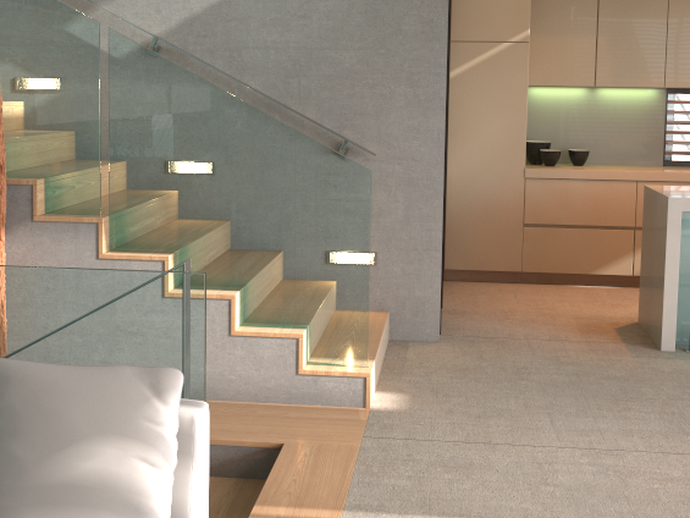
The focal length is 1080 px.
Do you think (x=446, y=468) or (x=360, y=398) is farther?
(x=360, y=398)

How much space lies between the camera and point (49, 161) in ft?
17.0

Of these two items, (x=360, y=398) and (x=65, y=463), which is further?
(x=360, y=398)

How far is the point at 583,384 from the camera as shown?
561 centimetres

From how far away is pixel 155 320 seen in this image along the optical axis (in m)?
3.03

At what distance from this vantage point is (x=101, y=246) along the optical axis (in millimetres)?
5124

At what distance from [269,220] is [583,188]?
12.6 ft

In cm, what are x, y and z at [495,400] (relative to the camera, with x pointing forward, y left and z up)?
(529, -73, -68)

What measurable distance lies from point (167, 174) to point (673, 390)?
275 cm

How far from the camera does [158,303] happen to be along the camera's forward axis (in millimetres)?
3019

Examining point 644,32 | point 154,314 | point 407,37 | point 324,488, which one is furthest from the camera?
point 644,32

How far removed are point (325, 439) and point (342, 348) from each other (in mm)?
619

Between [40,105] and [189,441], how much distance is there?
122 inches

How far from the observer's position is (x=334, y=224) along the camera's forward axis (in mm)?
5087

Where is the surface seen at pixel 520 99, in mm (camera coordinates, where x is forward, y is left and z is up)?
(8208, -1341, 1218)

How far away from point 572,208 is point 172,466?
633 centimetres

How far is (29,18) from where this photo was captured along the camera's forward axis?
5080 mm

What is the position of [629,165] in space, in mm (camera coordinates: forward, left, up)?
(8809, -2318, 764)

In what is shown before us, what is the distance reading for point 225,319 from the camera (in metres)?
5.12

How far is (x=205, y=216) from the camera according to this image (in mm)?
5144

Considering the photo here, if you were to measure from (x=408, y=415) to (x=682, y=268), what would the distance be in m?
2.31

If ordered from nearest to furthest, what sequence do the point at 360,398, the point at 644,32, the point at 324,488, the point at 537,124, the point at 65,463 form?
the point at 65,463, the point at 324,488, the point at 360,398, the point at 644,32, the point at 537,124

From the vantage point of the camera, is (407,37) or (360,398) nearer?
(360,398)
